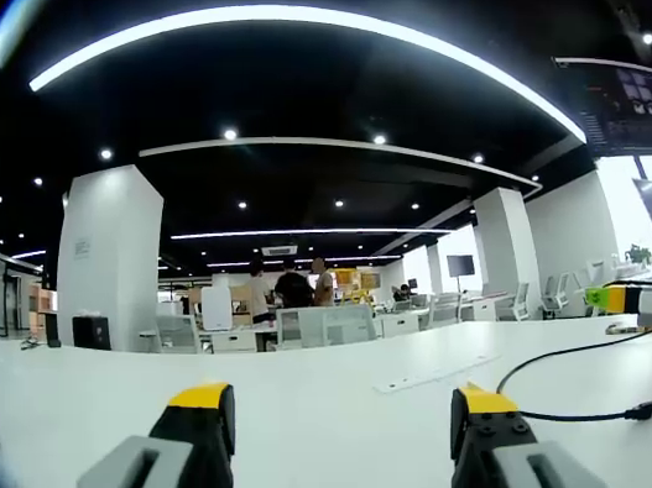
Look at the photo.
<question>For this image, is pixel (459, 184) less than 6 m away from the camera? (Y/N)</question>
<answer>Y</answer>
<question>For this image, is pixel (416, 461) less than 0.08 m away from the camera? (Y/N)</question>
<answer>N</answer>
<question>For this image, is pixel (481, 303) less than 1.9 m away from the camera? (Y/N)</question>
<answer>N</answer>
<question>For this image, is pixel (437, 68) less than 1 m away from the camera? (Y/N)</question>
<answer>N</answer>
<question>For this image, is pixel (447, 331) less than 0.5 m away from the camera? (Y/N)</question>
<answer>N</answer>
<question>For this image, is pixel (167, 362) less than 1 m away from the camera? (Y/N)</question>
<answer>Y</answer>
